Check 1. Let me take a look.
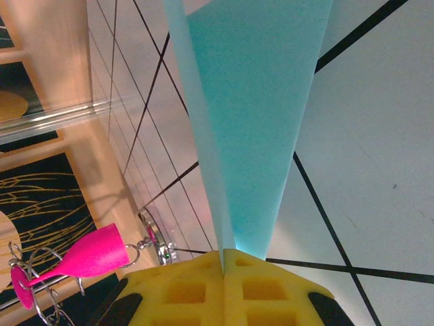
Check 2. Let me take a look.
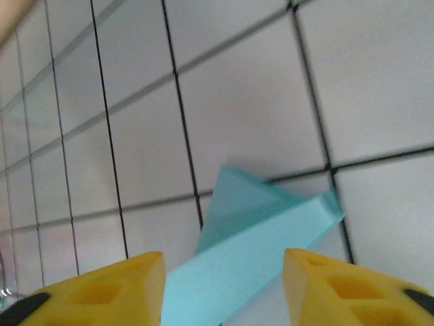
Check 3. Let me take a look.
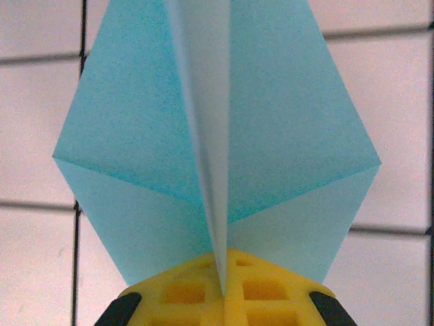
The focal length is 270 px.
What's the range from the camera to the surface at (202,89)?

9.2 centimeters

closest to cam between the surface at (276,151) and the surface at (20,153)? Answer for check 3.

the surface at (276,151)

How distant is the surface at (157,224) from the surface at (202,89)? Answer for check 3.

4.8 centimeters

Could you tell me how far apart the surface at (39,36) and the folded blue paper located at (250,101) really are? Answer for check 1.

48.3 centimeters

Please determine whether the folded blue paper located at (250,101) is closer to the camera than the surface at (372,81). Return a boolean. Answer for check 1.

false

